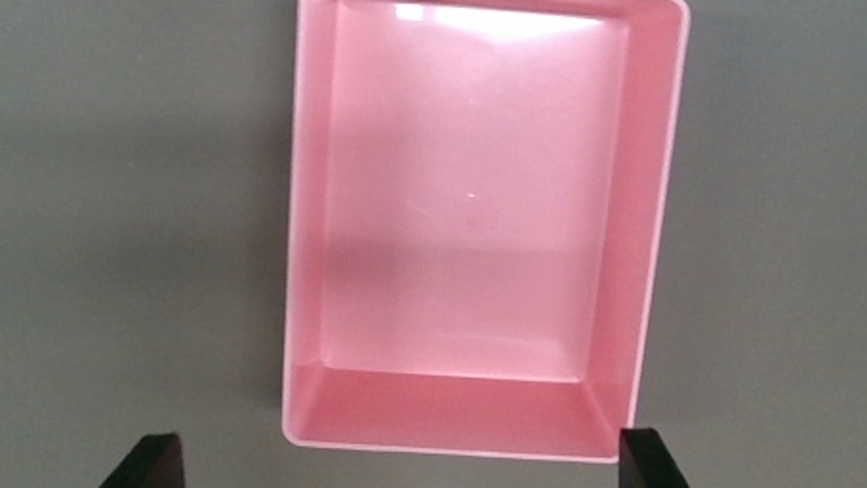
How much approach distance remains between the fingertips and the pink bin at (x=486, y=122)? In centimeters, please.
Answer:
about 41.1 centimeters
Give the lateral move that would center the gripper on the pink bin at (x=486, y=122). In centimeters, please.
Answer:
4.3 centimeters right
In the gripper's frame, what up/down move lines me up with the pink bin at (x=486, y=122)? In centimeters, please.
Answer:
5.2 centimeters up
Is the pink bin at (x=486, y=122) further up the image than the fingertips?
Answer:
yes
